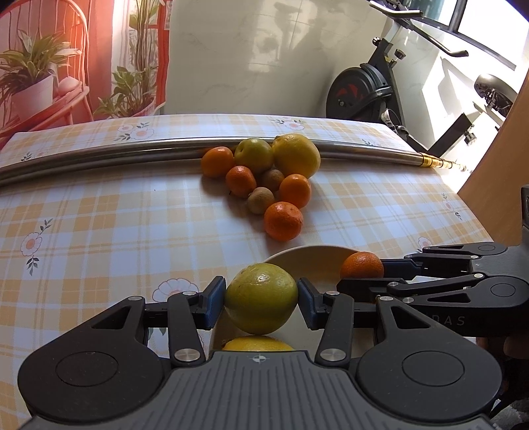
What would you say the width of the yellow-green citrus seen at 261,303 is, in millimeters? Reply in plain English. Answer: A gripper closing on the yellow-green citrus seen at 261,303 needs an opening of about 38mm.
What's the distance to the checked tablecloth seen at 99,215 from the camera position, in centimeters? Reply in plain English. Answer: Looking through the camera, the checked tablecloth seen at 99,215 is about 21.9cm away.
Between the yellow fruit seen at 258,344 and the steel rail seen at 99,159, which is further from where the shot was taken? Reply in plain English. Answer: Between the yellow fruit seen at 258,344 and the steel rail seen at 99,159, the one that lies farther from the camera is the steel rail.
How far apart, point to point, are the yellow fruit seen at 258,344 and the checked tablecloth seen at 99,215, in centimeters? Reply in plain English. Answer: As the crow flies, the yellow fruit seen at 258,344 to the checked tablecloth seen at 99,215 is 20.7cm.
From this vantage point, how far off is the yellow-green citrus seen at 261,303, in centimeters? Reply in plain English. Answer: The range from the camera to the yellow-green citrus seen at 261,303 is 12.4cm.
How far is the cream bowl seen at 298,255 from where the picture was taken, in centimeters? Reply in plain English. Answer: The range from the camera to the cream bowl seen at 298,255 is 20.5cm.
